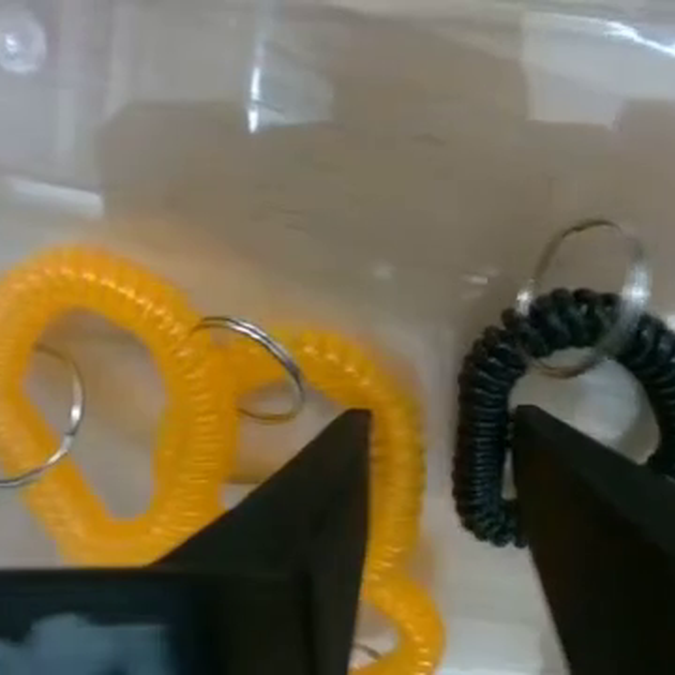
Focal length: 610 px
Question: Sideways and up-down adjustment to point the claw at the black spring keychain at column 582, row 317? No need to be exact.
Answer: 2 cm to the right / 2 cm up

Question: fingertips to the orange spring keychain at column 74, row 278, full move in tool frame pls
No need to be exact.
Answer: 6 cm to the left / 3 cm up / 0 cm back

